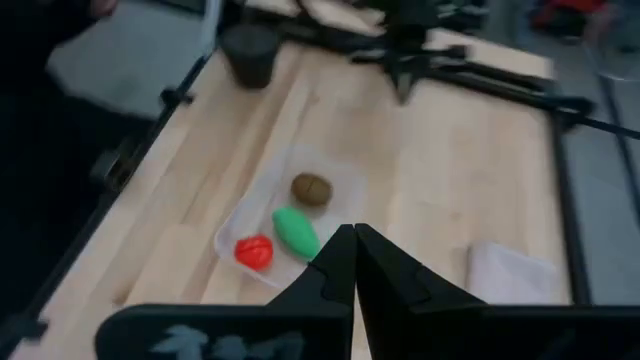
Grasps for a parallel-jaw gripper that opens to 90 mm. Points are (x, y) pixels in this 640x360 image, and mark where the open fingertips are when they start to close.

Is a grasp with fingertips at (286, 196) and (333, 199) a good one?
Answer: Yes

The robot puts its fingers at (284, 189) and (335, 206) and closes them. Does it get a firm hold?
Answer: Yes

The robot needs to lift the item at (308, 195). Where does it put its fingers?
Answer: [[289, 181], [335, 204]]

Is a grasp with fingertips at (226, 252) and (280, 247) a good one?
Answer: Yes

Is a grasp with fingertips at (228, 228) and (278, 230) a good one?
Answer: No

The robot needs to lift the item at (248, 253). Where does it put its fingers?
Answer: [[229, 264], [280, 250]]

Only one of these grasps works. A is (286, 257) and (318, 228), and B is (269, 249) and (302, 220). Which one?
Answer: A

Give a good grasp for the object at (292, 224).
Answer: [[266, 218], [311, 256]]

